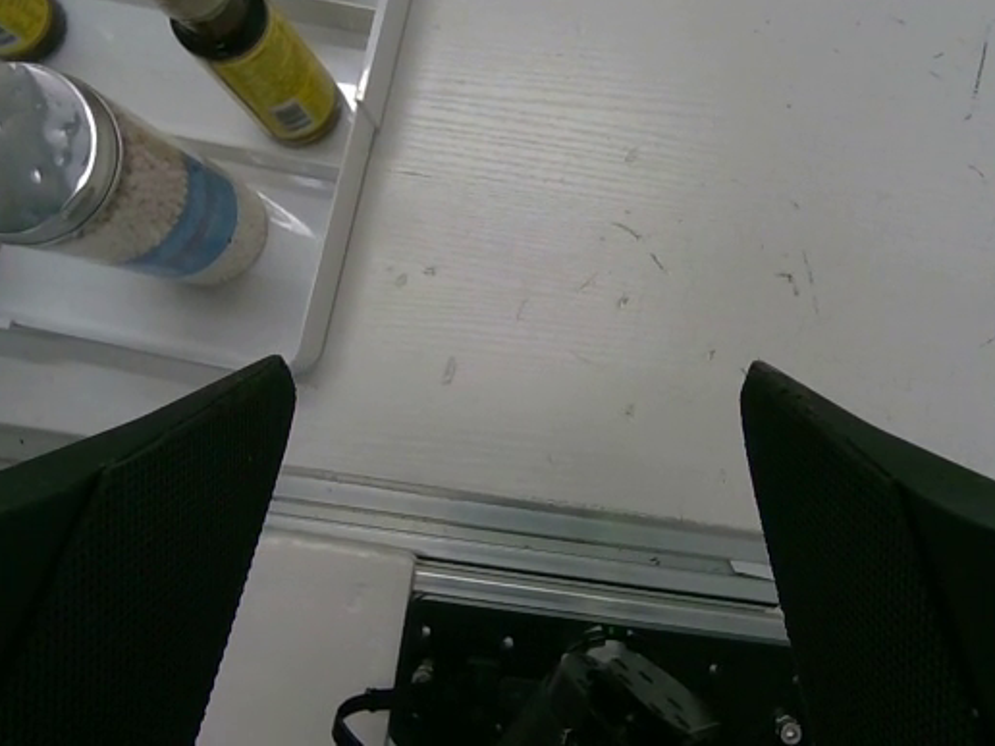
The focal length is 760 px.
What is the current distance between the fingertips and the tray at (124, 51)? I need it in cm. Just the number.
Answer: 35.4
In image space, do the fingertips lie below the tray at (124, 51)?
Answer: yes
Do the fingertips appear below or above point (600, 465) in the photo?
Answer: above
